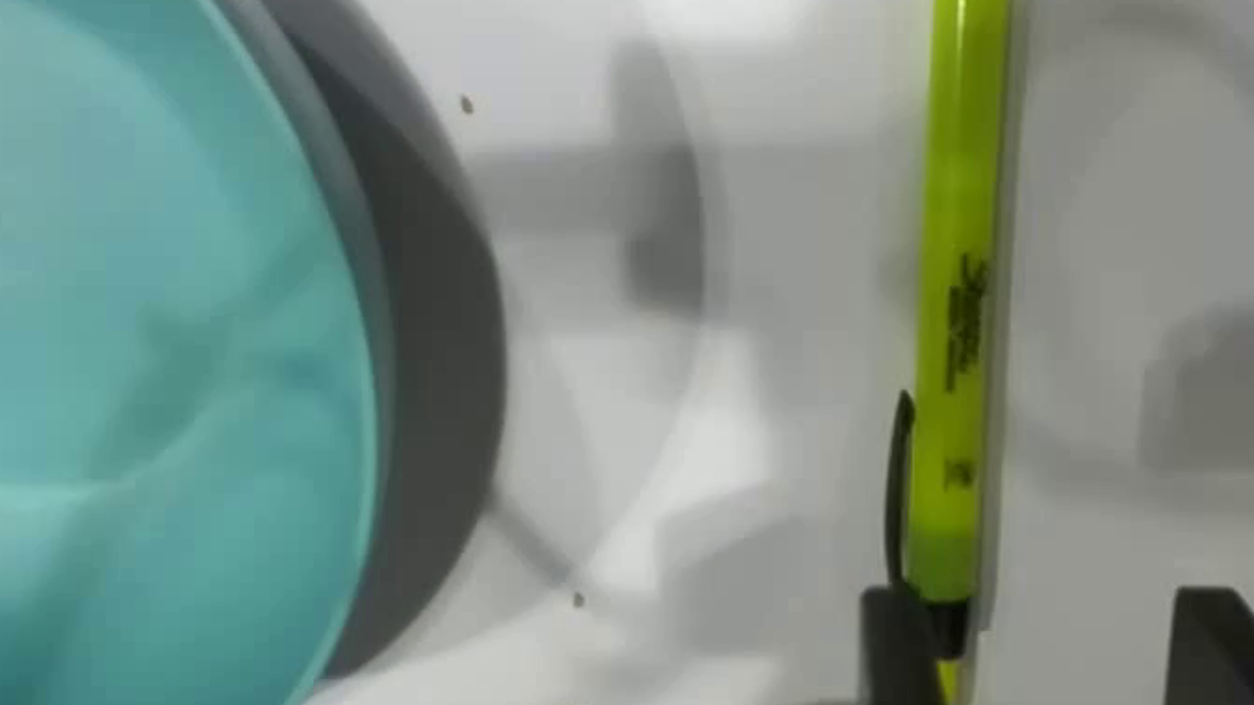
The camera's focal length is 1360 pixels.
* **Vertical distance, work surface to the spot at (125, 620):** 2 cm.
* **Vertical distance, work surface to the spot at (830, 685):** 0 cm.
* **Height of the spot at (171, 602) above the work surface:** 2 cm.
